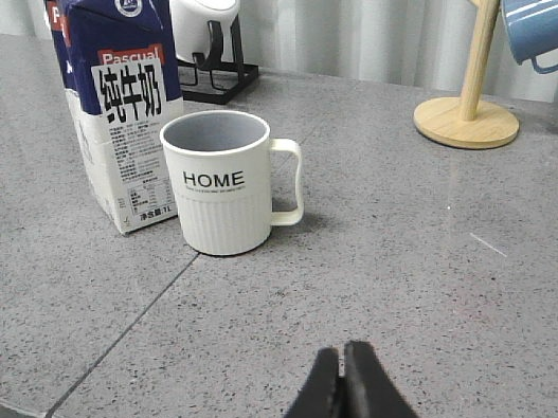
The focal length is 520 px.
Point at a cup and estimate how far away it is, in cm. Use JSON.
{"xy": [225, 180], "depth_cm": 38.7}
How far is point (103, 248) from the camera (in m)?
0.438
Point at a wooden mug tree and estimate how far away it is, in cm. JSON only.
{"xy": [468, 106], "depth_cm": 62.7}
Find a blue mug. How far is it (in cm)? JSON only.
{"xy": [542, 30], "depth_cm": 53.5}
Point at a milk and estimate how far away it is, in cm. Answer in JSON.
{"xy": [114, 110], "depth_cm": 39.3}
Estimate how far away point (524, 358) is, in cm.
35.0
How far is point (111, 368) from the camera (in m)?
0.336
